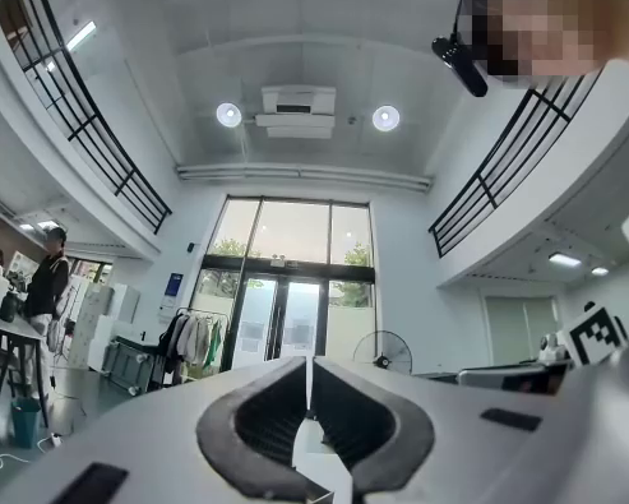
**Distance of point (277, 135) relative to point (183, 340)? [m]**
The 3D distance between point (183, 340) and point (277, 135) comes to 4.27 m.

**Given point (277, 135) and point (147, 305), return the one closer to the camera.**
The nearer to the camera, of point (277, 135) and point (147, 305), is point (147, 305).

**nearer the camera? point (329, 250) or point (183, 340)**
The nearer to the camera, of point (329, 250) and point (183, 340), is point (183, 340).

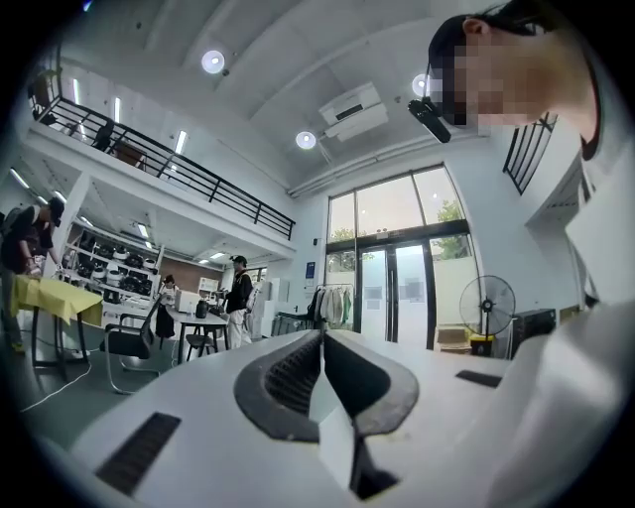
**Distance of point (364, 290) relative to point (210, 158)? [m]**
The 3D distance between point (210, 158) and point (364, 290) comes to 5.04 m.

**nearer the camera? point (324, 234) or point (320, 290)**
The nearer to the camera, of point (324, 234) and point (320, 290), is point (320, 290).

